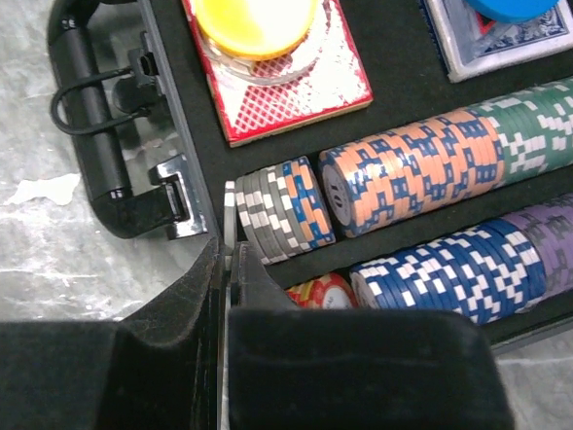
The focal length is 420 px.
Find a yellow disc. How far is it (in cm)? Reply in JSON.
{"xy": [255, 0], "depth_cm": 16.6}
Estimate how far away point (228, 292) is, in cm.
10.2
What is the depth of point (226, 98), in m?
0.178
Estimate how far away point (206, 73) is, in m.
0.181
